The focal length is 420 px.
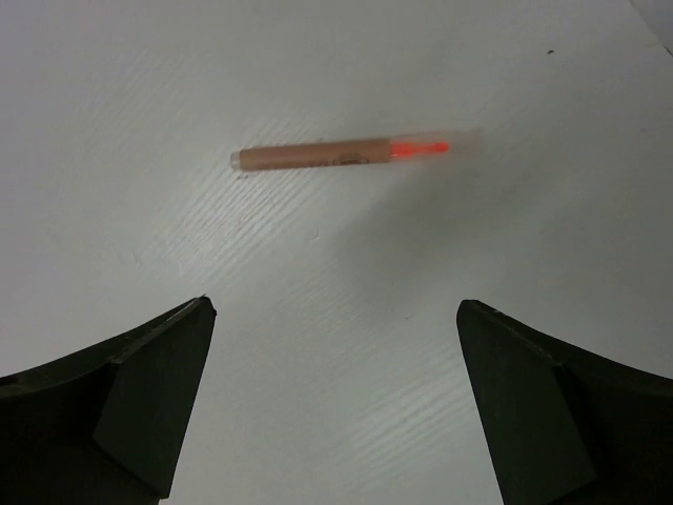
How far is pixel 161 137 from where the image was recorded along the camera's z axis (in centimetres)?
22.3

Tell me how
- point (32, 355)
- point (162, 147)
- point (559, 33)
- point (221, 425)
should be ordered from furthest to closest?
1. point (32, 355)
2. point (221, 425)
3. point (162, 147)
4. point (559, 33)

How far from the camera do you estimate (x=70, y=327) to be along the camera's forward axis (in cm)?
27.2

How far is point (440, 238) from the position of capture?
0.20 m

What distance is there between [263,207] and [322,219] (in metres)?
0.03

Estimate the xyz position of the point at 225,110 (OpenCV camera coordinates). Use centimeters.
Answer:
(-5.5, -7.2, 21.2)

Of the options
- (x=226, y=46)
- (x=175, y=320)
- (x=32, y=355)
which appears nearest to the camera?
(x=175, y=320)

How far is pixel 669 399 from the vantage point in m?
0.06

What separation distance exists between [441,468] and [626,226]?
161 millimetres

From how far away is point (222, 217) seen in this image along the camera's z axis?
0.23m

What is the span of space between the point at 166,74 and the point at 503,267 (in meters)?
0.20

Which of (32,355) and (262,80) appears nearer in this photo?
(262,80)

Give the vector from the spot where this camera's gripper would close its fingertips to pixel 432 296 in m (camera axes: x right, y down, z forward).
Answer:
(0.051, 0.002, 0.063)

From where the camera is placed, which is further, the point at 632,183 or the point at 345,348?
the point at 345,348

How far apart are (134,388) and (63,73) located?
21.3cm

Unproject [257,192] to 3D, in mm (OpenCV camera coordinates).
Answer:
(-40, -31, 219)

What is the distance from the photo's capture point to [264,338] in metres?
0.24

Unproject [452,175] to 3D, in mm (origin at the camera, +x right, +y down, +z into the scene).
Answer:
(57, -36, 195)

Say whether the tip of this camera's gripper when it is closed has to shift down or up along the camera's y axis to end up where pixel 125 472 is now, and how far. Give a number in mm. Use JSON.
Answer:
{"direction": "down", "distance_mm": 28}

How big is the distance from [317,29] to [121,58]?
0.11 meters

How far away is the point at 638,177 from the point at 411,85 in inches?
4.21

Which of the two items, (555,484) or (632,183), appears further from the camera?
(632,183)

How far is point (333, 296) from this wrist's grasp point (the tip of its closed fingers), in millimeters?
75

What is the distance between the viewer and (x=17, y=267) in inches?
10.60

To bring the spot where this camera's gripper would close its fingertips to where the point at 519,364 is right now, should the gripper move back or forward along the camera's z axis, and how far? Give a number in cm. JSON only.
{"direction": "back", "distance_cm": 5.0}

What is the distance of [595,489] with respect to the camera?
0.07 meters

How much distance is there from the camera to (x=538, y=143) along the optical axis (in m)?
0.18
